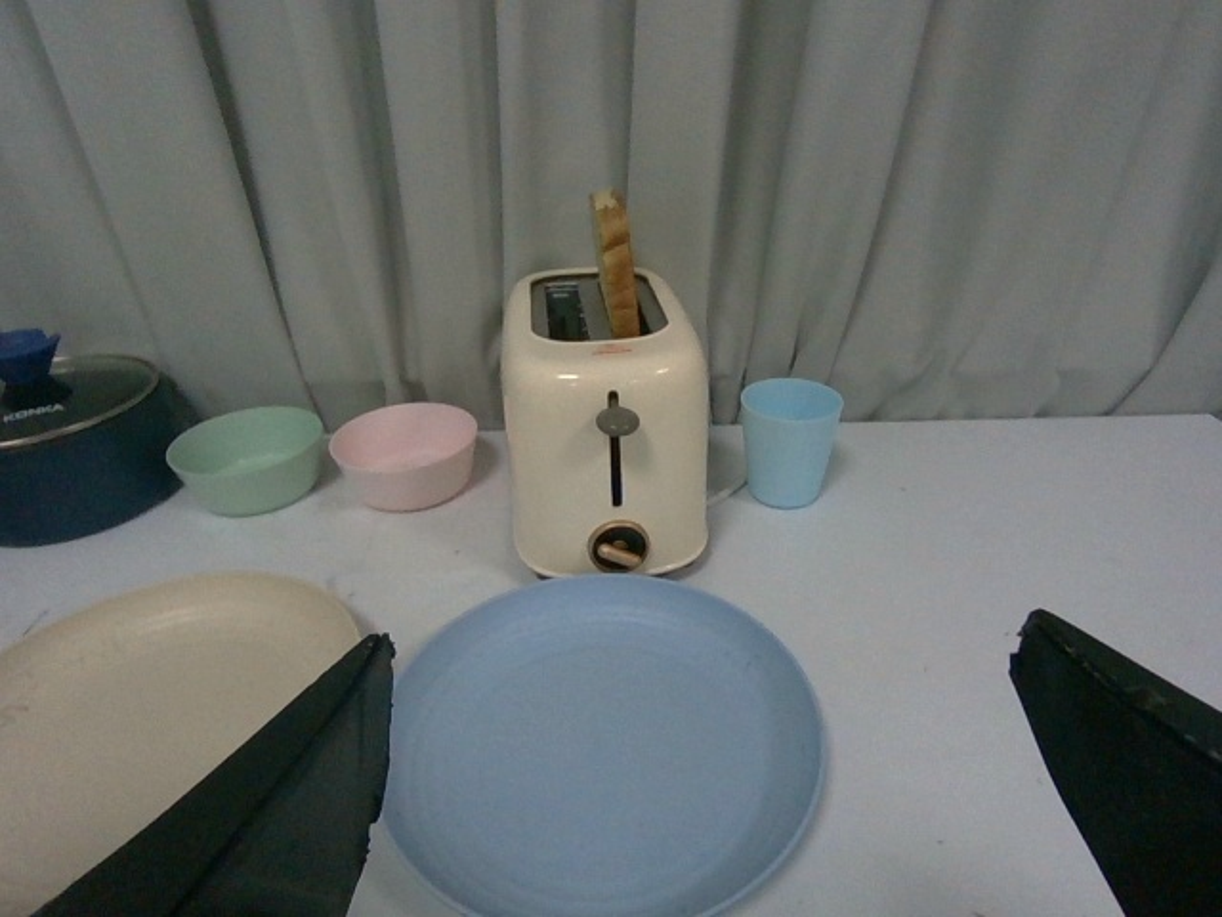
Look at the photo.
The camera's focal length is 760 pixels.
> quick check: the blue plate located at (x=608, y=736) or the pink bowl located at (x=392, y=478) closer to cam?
the blue plate
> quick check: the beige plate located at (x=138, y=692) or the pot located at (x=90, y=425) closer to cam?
the beige plate
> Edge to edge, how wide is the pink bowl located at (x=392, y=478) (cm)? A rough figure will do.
11 cm
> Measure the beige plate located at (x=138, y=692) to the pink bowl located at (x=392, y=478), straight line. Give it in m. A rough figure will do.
0.21 m
